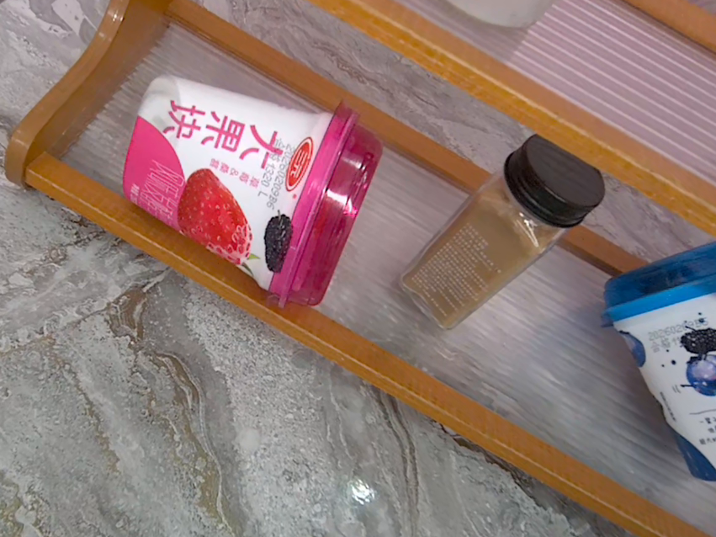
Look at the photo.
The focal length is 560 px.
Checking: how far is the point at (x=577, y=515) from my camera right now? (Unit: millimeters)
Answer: 353 millimeters
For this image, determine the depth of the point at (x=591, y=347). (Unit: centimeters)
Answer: 41.9 centimeters
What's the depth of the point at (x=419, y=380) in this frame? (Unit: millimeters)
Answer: 321 millimeters
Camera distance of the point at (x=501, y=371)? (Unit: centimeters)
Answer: 37.7 centimeters
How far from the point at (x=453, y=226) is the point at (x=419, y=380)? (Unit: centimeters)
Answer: 7.9 centimeters
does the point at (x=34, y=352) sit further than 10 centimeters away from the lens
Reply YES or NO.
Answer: YES
